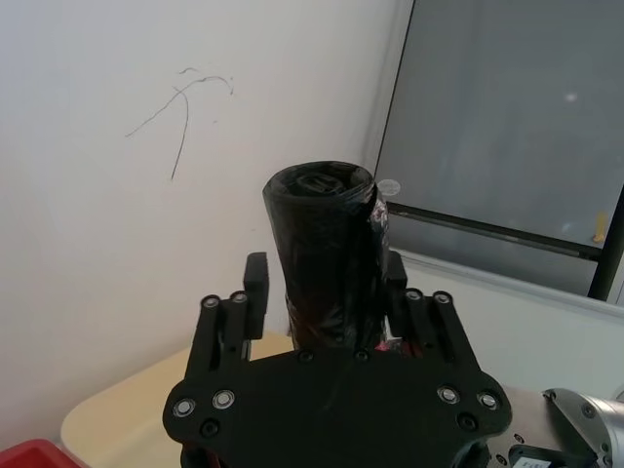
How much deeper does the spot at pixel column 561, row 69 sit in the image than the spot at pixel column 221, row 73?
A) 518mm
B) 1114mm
A)
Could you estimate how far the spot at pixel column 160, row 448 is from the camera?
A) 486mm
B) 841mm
A)
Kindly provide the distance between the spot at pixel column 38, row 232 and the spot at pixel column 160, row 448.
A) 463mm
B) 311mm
B)
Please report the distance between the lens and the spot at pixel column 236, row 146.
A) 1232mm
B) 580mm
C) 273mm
B)
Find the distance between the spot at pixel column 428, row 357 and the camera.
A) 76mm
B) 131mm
B)
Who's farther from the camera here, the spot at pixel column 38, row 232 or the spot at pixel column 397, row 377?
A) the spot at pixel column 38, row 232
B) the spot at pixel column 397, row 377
A)
